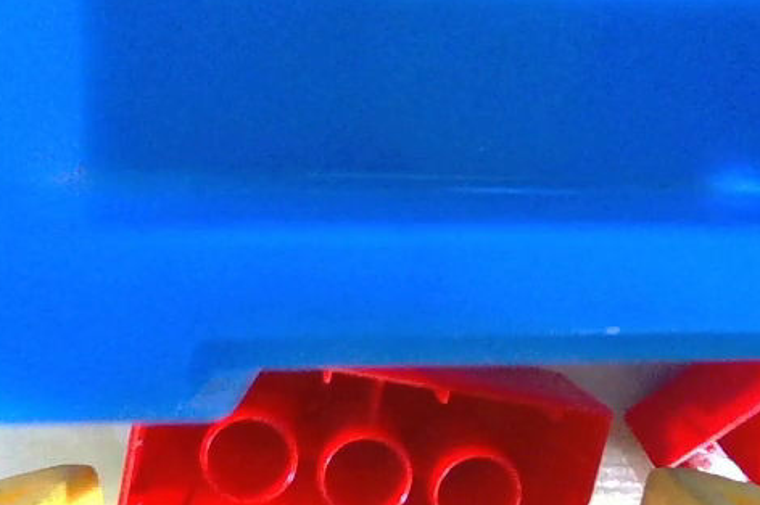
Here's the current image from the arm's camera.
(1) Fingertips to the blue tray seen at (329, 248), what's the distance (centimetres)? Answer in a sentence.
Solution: Measured from the fingertips, the blue tray seen at (329, 248) is 5.6 cm away.
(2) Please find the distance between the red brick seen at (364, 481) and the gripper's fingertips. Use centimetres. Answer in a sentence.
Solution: The straight-line distance between the gripper tips and the red brick seen at (364, 481) is 0.6 cm.
